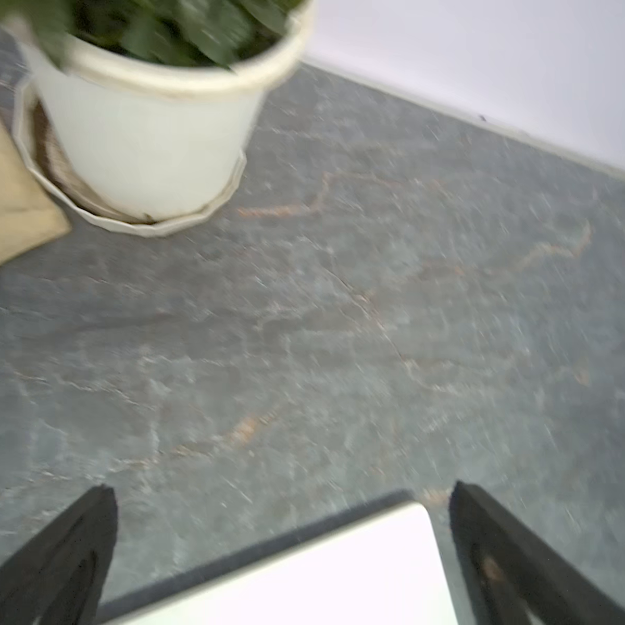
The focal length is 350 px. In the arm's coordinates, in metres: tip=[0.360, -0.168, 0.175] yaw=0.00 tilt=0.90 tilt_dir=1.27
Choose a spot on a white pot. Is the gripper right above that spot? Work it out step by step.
White pot: at (152, 126)
Going straight down, the gripper lands at: (196, 477)
Error right in the picture ≈ -0.049 m
Error up in the picture ≈ 0.155 m
Picture right, in the arm's axes = (cos(yaw), sin(yaw)) = (cos(0.00), sin(0.00)) = (1.000, 0.000)
Picture up, in the arm's axes = (-sin(yaw), cos(yaw)) = (0.000, 1.000)
Move = error right × picture right + error up × picture up = -0.049 × (1.000, 0.000) + 0.155 × (0.000, 1.000) = (-0.049, 0.155) m
New position = tip + move = (0.360, -0.168) + (-0.049, 0.155) = (0.311, -0.013) m
Length of the move = √((-0.049)² + 0.155²) = 0.163 m
Lined up (within 0.02 m)? 0.163 ≥ 0.02, so no
